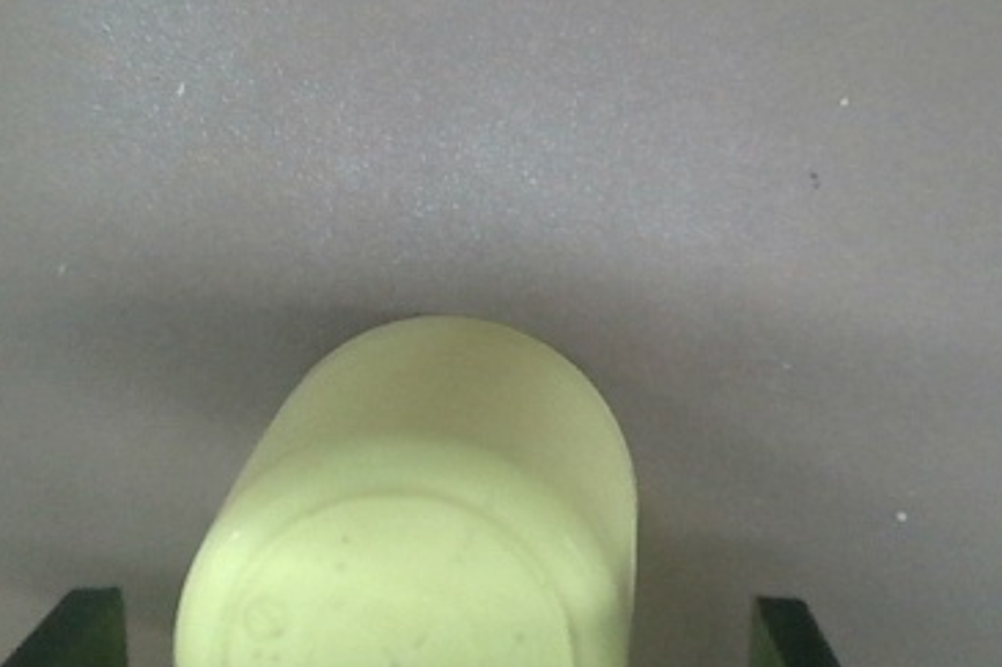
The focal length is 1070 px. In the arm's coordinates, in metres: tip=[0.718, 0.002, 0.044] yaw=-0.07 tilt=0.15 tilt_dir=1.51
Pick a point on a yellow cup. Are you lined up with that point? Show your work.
Yellow cup: pixel (413, 602)
Going straight down, the gripper lands at: (447, 624)
Offset right in the image ≈ -0.001 m
Offset up in the image ≈ 0.016 m
Image right, in the arm's axes = (cos(yaw), sin(yaw)) = (cos(-0.07), sin(-0.07)) = (0.998, -0.070)
Image up, in the arm's axes = (-sin(yaw), cos(yaw)) = (0.070, 0.998)
Move = offset right * image right + offset up * image up = -0.001 * (0.998, -0.070) + 0.016 * (0.070, 0.998) = (0.000, 0.016) m
Goal = tip + move = (0.718, 0.002) + (0.000, 0.016) = (0.718, 0.018) m
Distance to move = sqrt(0.000^2 + 0.016^2) = 0.016 m
Lined up (within 0.02 m)? 0.016 < 0.02, so yes
